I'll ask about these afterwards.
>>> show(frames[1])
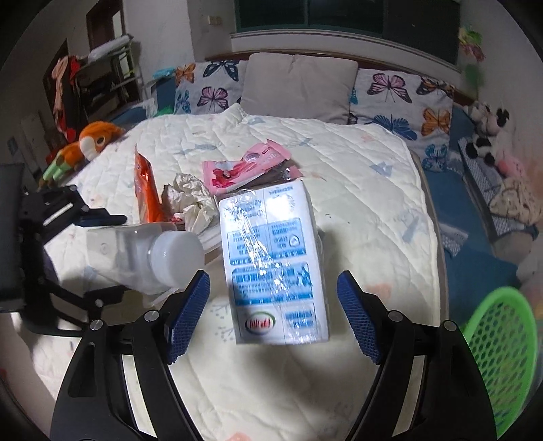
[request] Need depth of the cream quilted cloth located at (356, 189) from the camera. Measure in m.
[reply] about 0.272 m
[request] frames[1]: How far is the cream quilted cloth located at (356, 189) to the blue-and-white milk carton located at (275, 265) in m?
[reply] about 0.195 m
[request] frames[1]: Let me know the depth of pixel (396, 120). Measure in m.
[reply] about 0.773 m
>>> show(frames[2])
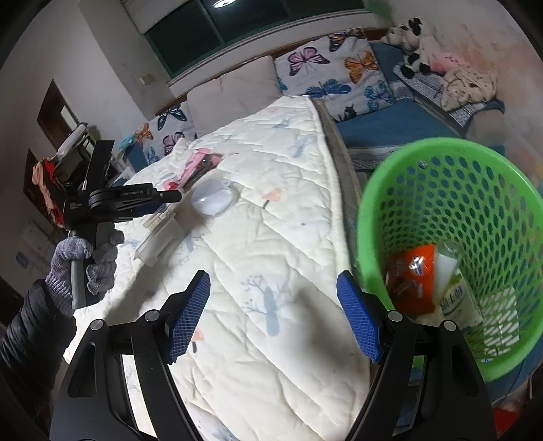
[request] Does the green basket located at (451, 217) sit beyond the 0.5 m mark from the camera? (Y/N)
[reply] N
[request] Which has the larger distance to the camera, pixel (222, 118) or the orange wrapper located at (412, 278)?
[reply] pixel (222, 118)
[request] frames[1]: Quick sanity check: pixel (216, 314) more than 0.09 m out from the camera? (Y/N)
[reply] Y
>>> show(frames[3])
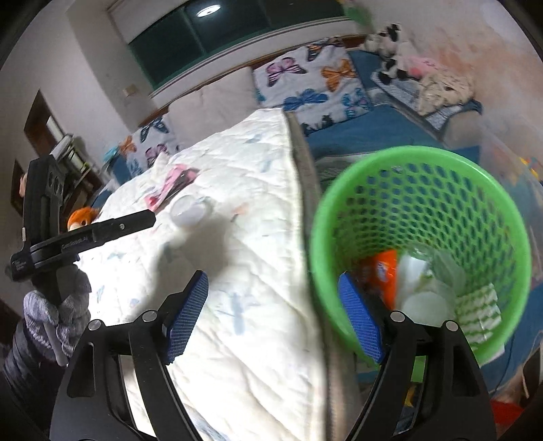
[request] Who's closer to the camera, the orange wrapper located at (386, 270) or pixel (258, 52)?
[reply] the orange wrapper located at (386, 270)
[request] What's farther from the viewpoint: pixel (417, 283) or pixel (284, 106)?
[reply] pixel (284, 106)
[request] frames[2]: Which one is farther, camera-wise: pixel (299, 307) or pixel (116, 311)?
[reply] pixel (116, 311)
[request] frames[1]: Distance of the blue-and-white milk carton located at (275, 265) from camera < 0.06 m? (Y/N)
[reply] N
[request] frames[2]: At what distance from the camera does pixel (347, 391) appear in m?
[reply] about 0.100 m
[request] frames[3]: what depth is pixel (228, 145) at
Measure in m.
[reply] about 0.461 m
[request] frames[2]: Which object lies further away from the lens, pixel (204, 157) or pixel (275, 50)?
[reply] pixel (275, 50)
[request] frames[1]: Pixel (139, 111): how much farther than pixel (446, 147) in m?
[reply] about 0.534 m
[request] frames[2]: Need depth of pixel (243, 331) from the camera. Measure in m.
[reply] about 0.162 m
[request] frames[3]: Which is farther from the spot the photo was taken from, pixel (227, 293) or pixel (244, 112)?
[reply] pixel (244, 112)
